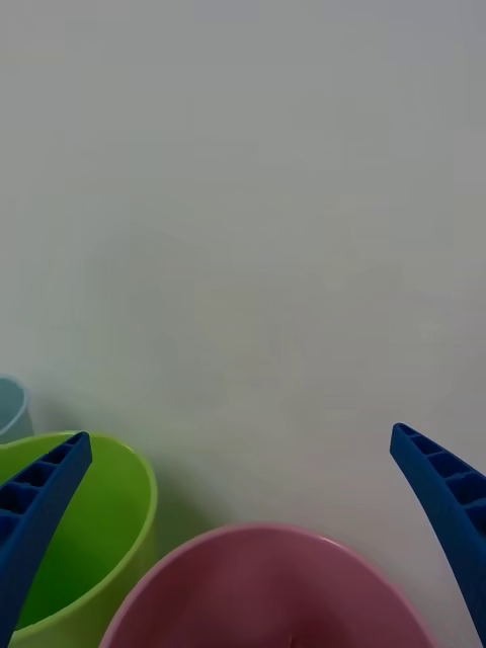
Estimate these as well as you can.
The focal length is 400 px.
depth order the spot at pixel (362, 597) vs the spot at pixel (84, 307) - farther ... the spot at pixel (84, 307)
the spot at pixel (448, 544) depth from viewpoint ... 9.7 cm
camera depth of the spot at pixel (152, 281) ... 32.5 cm
